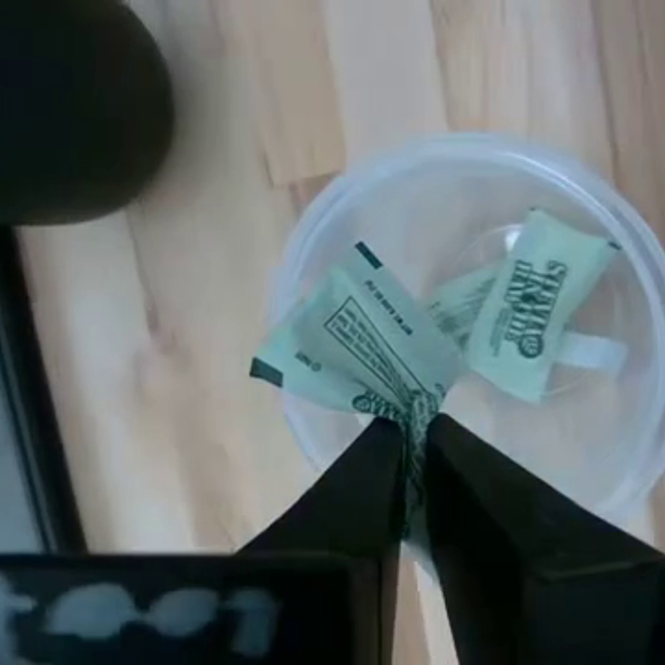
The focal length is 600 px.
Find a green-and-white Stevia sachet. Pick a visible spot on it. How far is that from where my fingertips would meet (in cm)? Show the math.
Where the fingertips would meet: pixel (417, 442), depth ≈ 11.0 cm
Green-and-white Stevia sachet: pixel (553, 266), depth ≈ 20.3 cm
Ahead = object depth − fingertip depth = 20.3 − 11.0 = 9.3 cm
Right of the fingertips ≈ 5.5 cm
Down from the fingertips ≈ -4.3 cm
Total distance = √(ahead² + right² + down²) = √(9.3² + 5.5² + (-4.3)²) = 11.6 cm
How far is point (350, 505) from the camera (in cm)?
7.0
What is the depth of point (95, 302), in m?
0.329
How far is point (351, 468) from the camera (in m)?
0.081
